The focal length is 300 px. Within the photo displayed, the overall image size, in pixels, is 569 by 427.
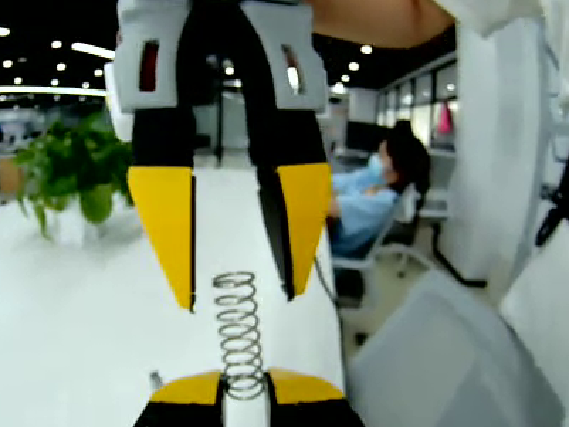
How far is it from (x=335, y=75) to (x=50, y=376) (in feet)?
21.07

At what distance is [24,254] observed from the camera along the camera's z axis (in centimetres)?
47.3

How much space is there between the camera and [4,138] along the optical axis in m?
3.60

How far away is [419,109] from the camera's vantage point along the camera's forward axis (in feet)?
15.58

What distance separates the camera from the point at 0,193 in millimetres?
2700

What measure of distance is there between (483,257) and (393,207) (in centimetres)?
153.3

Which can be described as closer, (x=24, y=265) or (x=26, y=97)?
(x=24, y=265)

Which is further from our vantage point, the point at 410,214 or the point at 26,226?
the point at 410,214

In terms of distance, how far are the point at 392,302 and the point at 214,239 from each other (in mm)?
1572

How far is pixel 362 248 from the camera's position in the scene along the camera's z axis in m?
1.07

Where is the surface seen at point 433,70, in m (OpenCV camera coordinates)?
(2.581, -2.398, 4.235)

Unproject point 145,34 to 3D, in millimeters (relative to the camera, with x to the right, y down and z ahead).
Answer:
(-52, -73, 96)

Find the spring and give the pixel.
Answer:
(239, 325)

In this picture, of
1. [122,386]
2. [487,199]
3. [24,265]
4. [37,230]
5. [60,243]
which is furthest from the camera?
[487,199]

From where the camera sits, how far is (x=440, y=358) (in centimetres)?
23.2

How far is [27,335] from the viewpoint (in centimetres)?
27.0

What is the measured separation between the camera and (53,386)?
213 mm

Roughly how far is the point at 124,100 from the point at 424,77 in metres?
5.63
